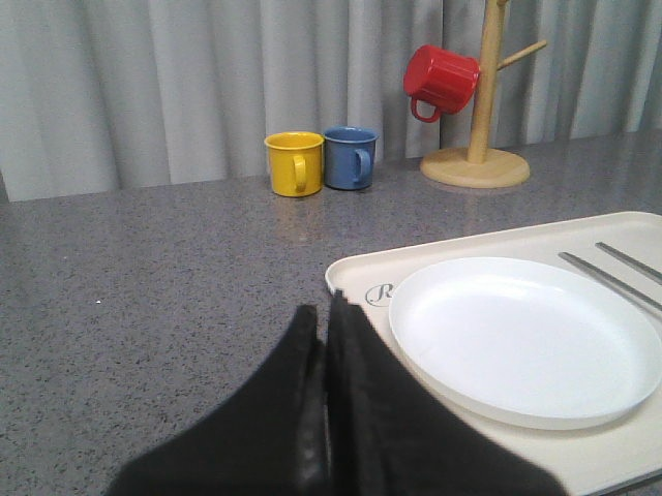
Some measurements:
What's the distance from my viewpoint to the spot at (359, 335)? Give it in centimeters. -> 10.1
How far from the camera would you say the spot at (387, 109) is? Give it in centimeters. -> 75.2
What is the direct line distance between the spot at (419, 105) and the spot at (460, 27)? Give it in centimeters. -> 14.5
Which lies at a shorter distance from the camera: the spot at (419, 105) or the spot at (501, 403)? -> spot at (501, 403)
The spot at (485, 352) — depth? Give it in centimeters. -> 36.0
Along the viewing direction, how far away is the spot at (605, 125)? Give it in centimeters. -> 88.0
